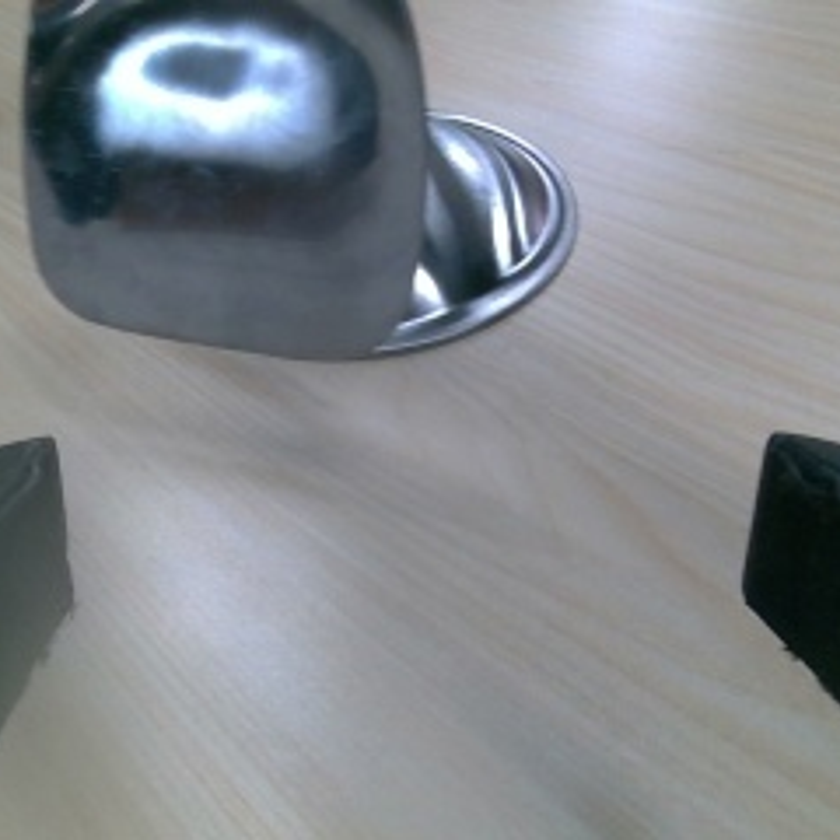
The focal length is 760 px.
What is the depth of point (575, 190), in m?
0.265
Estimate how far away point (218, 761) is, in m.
0.149
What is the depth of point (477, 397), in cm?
20.5
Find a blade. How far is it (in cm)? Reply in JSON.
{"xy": [225, 173], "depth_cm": 14.0}
